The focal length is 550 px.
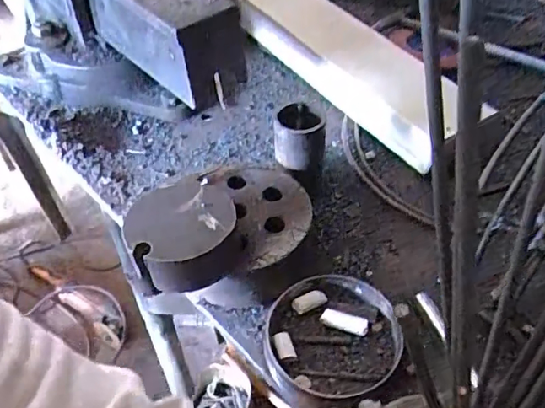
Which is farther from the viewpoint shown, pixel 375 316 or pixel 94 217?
pixel 94 217

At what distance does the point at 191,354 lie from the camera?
1.301m

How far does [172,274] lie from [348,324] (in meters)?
0.127

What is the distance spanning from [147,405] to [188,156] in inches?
11.76

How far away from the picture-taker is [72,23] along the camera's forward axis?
531mm

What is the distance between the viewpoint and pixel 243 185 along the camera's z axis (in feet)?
1.382

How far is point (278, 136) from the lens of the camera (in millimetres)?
420

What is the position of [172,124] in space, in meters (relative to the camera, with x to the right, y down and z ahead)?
(-0.100, -0.080, 0.546)

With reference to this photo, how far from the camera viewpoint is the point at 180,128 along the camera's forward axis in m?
0.541

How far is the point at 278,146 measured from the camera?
1.394 feet

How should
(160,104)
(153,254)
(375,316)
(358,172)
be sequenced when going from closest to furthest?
(153,254), (375,316), (358,172), (160,104)

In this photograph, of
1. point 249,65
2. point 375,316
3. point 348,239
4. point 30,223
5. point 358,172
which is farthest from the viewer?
point 30,223

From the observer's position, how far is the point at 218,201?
1.192 ft

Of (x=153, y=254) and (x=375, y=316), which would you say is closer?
(x=153, y=254)

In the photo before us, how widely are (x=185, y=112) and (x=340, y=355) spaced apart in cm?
29.7

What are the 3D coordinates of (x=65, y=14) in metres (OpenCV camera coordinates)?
(-0.200, -0.183, 0.528)

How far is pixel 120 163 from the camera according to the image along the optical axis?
50.5 cm

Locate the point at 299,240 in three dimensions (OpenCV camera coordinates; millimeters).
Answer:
(19, 26, 389)

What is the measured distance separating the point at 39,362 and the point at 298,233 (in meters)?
0.197

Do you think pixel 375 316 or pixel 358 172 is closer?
pixel 375 316

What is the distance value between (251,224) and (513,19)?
1.505 ft

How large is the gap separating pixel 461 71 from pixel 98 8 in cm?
37.3

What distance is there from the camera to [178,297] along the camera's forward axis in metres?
0.897
